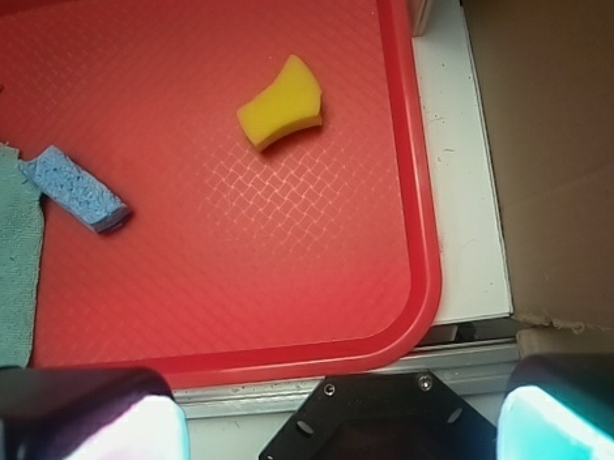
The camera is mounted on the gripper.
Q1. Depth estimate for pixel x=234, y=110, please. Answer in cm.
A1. Around 25.1 centimeters.

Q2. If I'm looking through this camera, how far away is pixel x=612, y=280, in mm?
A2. The camera is 152 millimeters from pixel x=612, y=280.

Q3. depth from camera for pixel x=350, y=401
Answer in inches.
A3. Maybe 8.6 inches.

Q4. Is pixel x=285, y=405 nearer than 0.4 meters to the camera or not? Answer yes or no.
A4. Yes.

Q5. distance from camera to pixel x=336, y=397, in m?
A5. Roughly 0.221 meters.

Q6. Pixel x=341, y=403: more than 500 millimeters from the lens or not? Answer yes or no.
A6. No.

